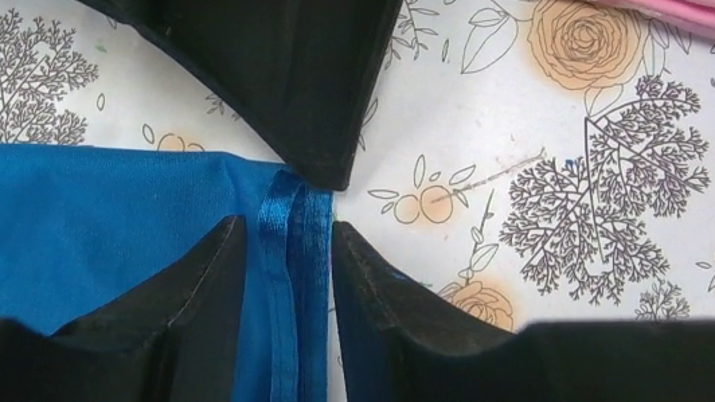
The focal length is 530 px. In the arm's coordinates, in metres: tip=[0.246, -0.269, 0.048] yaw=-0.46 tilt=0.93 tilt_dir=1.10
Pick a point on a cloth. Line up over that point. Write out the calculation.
Cloth: at (31, 233)
Going straight down, the gripper lands at: (286, 228)
Gap right in the image: about -0.084 m
Gap up in the image: about -0.004 m
Image right, in the arm's axes = (cos(yaw), sin(yaw)) = (cos(-0.46), sin(-0.46)) = (0.896, -0.444)
Image up, in the arm's axes = (-sin(yaw), cos(yaw)) = (0.444, 0.896)
Move = gap right * image right + gap up * image up = -0.084 * (0.896, -0.444) + (-0.004) * (0.444, 0.896) = (-0.077, 0.034) m
New position = tip + move = (0.246, -0.269) + (-0.077, 0.034) = (0.169, -0.235) m
Distance to move = sqrt((-0.077)^2 + 0.034^2) = 0.084 m
Already lined up (within 0.02 m)? 0.084 >= 0.02, so no
